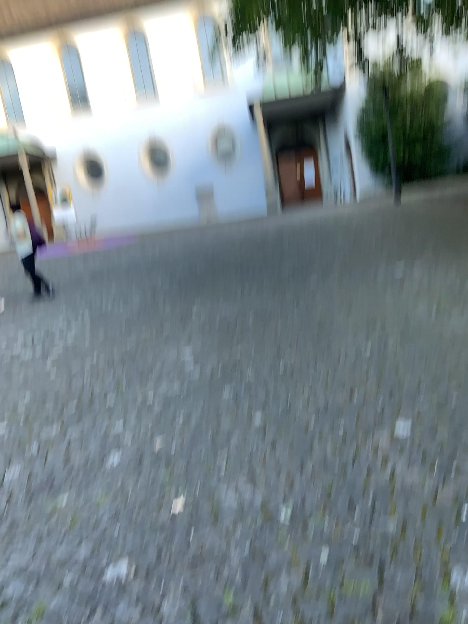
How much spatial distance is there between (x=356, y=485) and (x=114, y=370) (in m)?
2.16

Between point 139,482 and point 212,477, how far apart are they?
1.08 ft

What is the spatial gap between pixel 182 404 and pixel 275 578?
4.66ft

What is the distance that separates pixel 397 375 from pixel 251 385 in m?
0.80

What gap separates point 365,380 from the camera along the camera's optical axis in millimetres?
2740

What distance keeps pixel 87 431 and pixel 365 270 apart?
3.04 metres

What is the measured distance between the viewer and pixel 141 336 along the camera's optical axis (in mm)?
4254

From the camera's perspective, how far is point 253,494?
199 cm

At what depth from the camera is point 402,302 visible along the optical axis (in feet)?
12.5

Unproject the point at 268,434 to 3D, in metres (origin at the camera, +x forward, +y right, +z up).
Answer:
(2.41, 0.16, -0.59)

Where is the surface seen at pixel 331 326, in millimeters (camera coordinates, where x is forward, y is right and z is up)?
(3633, 686, -149)

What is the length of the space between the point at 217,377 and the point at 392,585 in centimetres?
182

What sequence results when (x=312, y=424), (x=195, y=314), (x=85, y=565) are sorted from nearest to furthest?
(x=85, y=565) → (x=312, y=424) → (x=195, y=314)

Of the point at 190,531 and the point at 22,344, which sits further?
the point at 22,344

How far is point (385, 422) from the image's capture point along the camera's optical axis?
231cm

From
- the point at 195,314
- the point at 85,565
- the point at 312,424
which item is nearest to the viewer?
the point at 85,565

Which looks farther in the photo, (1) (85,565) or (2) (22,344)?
(2) (22,344)

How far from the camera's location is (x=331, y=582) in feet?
4.97

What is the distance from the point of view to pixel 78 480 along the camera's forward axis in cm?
238

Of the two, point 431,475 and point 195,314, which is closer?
point 431,475

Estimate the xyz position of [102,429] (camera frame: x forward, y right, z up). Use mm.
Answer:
(2826, -706, -670)

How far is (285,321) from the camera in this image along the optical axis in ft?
12.9

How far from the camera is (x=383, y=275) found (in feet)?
15.0
